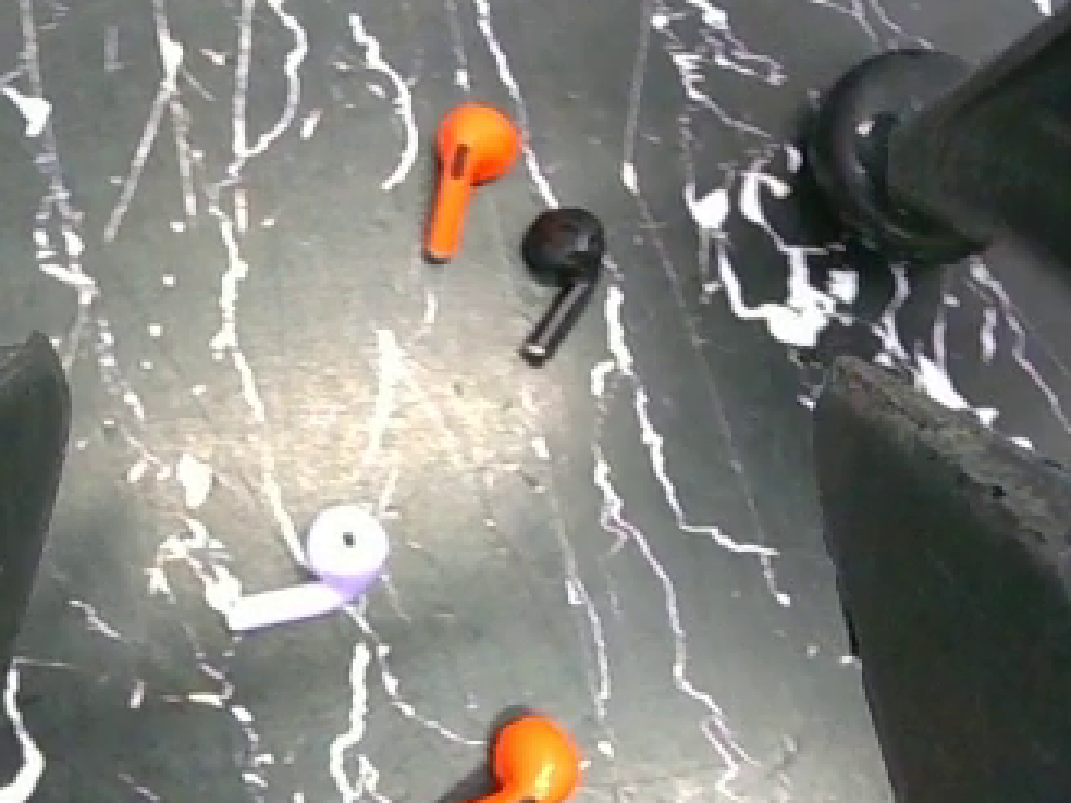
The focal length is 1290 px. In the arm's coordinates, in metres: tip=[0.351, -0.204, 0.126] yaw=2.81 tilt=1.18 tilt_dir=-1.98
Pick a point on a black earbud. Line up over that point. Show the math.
Black earbud: at (569, 243)
Going straight down, the gripper lands at: (332, 482)
Offset right in the image ≈ 0.046 m
Offset up in the image ≈ 0.049 m
Image right, in the arm's axes = (cos(yaw), sin(yaw)) = (cos(2.81), sin(2.81)) = (-0.946, 0.326)
Image up, in the arm's axes = (-sin(yaw), cos(yaw)) = (-0.326, -0.946)
Move = offset right × image right + offset up × image up = 0.046 × (-0.946, 0.326) + 0.049 × (-0.326, -0.946) = (-0.059, -0.031) m
New position = tip + move = (0.351, -0.204) + (-0.059, -0.031) = (0.292, -0.235) m
Length of the move = √((-0.059)² + (-0.031)²) = 0.067 m
Already lined up (within 0.02 m)? 0.067 ≥ 0.02, so no
